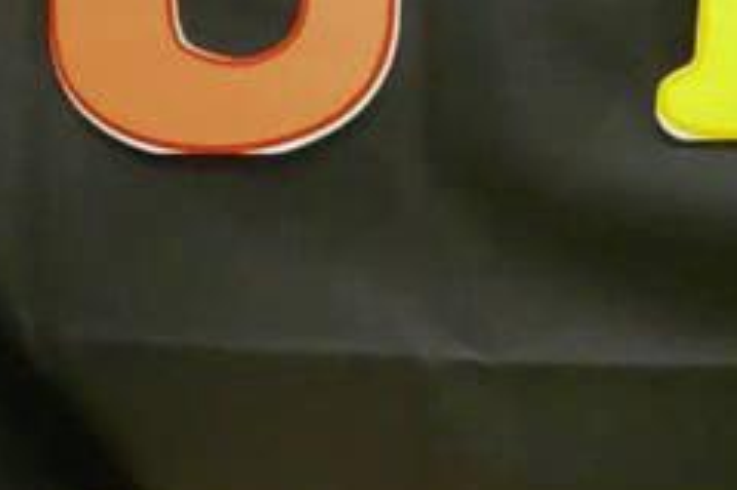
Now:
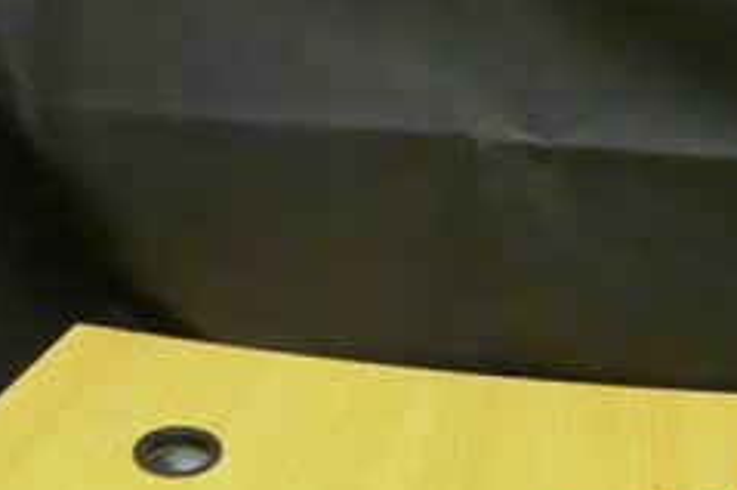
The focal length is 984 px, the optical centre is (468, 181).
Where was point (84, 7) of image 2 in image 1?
[72, 238]
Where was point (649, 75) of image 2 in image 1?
[582, 287]
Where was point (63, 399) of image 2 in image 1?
out of view
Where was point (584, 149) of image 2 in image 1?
[527, 360]
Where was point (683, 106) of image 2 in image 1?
[618, 315]
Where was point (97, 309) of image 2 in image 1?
out of view
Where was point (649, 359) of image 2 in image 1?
out of view
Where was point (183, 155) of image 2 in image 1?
[168, 371]
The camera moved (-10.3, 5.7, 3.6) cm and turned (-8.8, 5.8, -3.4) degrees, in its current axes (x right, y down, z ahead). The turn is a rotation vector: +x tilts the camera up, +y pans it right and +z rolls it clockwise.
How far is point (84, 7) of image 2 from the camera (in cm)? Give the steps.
Same point in image 1: (72, 238)
Lens distortion: too large to triangulate
Depth ~ 61.4 cm
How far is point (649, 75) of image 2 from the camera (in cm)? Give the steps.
Same point in image 1: (582, 287)
Lens distortion: too large to triangulate
Depth ~ 59.2 cm
